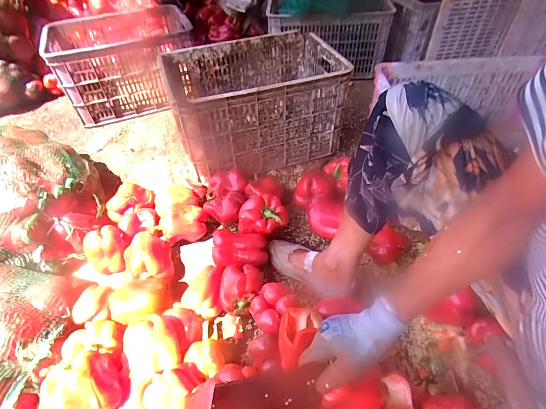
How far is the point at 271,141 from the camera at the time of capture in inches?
39.22

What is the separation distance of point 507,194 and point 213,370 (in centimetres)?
51.2

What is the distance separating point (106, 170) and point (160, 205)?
1.156 ft

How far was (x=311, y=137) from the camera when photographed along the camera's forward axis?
1.043 meters

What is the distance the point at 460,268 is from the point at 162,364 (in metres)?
0.486

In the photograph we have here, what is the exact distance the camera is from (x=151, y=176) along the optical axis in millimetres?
1043

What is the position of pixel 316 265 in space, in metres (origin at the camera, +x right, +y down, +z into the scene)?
(0.094, 0.133, 0.698)

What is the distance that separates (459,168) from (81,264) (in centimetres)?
83.8

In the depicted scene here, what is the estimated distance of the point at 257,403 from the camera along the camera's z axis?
0.393 m

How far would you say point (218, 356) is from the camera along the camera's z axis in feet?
1.842

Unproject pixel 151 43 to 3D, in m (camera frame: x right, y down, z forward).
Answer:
(-0.408, -0.541, 1.068)

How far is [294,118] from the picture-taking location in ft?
3.138

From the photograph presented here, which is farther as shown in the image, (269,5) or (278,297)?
(269,5)

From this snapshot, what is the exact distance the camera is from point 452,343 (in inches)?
25.17

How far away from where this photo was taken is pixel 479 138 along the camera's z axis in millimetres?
443

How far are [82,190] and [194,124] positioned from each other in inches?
13.46

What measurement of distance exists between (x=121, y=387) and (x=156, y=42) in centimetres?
102.9

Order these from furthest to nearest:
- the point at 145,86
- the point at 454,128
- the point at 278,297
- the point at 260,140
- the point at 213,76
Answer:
the point at 145,86 → the point at 213,76 → the point at 260,140 → the point at 278,297 → the point at 454,128

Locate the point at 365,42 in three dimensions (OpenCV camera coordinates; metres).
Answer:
(0.386, -0.681, 1.335)

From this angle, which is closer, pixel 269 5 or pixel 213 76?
pixel 213 76

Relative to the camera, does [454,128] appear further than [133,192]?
No

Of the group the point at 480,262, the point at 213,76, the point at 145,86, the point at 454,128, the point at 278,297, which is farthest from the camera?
the point at 145,86

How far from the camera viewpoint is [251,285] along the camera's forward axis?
65.1 centimetres
